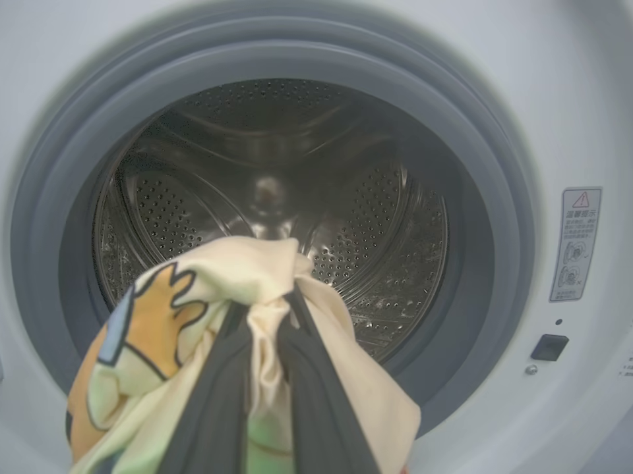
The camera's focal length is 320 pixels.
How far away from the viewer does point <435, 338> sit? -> approximately 27.1 cm
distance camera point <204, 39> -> approximately 12.2 cm
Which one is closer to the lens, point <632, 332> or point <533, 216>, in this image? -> point <533, 216>
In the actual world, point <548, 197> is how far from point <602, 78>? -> approximately 6.0 cm
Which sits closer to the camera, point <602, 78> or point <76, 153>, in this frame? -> point <76, 153>
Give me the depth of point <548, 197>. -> approximately 18.1 cm
